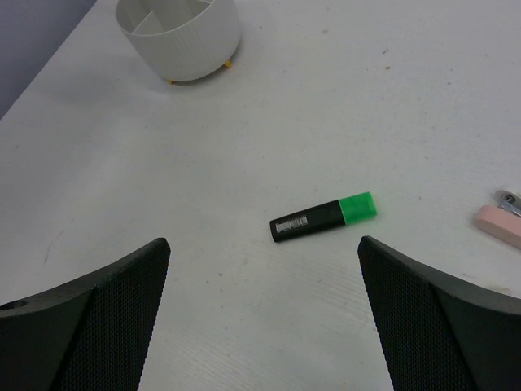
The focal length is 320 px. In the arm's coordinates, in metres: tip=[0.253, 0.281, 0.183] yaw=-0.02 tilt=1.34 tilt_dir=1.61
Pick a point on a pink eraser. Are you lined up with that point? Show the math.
Pink eraser: at (492, 220)
Going straight down, the gripper lands at: (311, 297)
Gap right in the picture ≈ 0.162 m
Gap up in the picture ≈ 0.053 m
Picture right, in the arm's axes = (cos(yaw), sin(yaw)) = (cos(-0.02), sin(-0.02)) = (1.000, -0.020)
Picture up, in the arm's axes = (-sin(yaw), cos(yaw)) = (0.020, 1.000)
Move = gap right * picture right + gap up * picture up = 0.162 * (1.000, -0.020) + 0.053 * (0.020, 1.000) = (0.163, 0.050) m
Goal = tip + move = (0.253, 0.281) + (0.163, 0.050) = (0.416, 0.331) m
Distance to move = sqrt(0.163^2 + 0.050^2) = 0.170 m
Lined up (within 0.02 m)? 0.170 >= 0.02, so no
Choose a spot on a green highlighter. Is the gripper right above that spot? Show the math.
Green highlighter: at (348, 211)
Going straight down, the gripper lands at: (311, 297)
Gap right in the picture ≈ 0.042 m
Gap up in the picture ≈ 0.077 m
Picture right, in the arm's axes = (cos(yaw), sin(yaw)) = (cos(-0.02), sin(-0.02)) = (1.000, -0.020)
Picture up, in the arm's axes = (-sin(yaw), cos(yaw)) = (0.020, 1.000)
Move = gap right * picture right + gap up * picture up = 0.042 * (1.000, -0.020) + 0.077 * (0.020, 1.000) = (0.044, 0.076) m
Goal = tip + move = (0.253, 0.281) + (0.044, 0.076) = (0.297, 0.357) m
Distance to move = sqrt(0.044^2 + 0.076^2) = 0.088 m
Lined up (within 0.02 m)? 0.088 >= 0.02, so no
